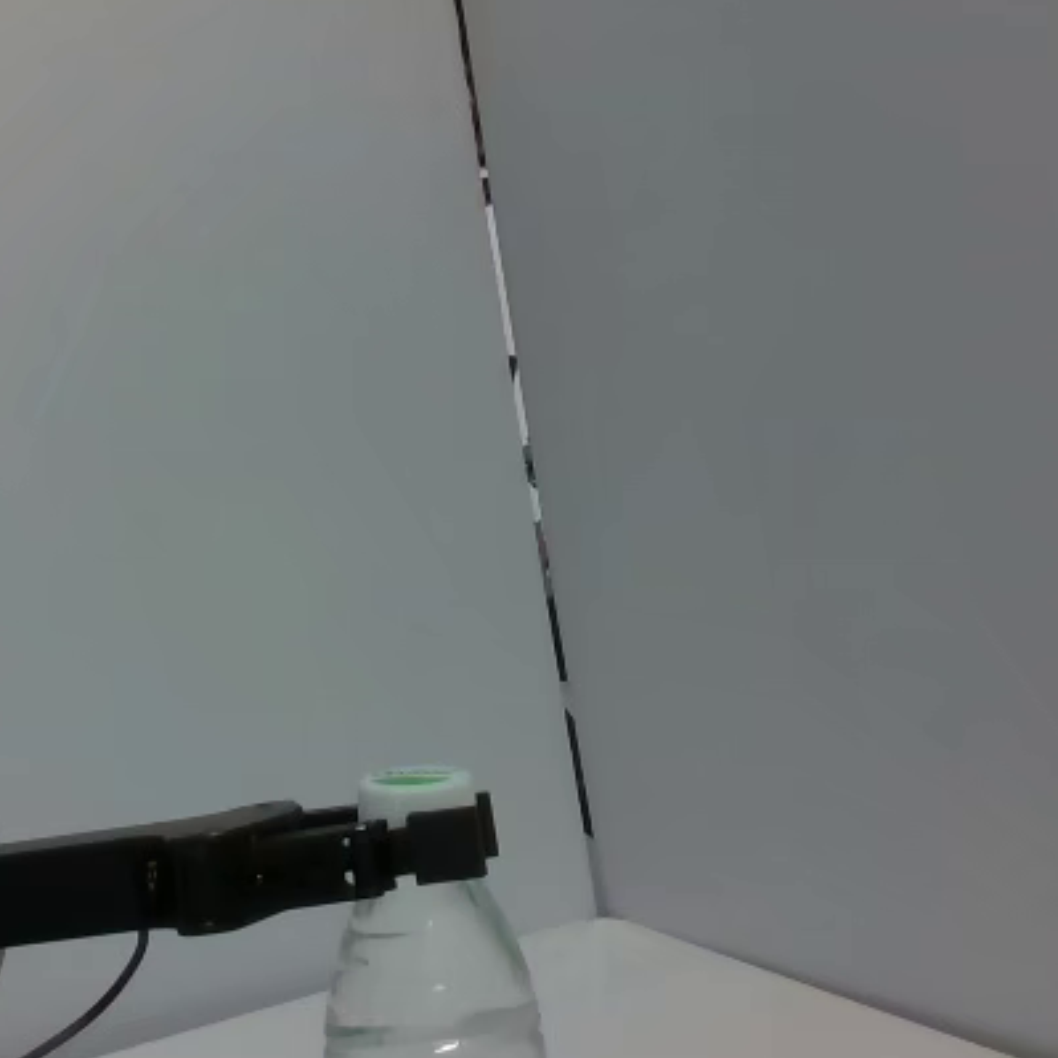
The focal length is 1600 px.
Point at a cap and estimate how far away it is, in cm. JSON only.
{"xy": [399, 791], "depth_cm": 44.1}
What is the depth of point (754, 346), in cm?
72.2
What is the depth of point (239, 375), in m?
0.859
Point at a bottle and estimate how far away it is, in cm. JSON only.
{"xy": [433, 1030], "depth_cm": 42.4}
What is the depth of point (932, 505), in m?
0.639
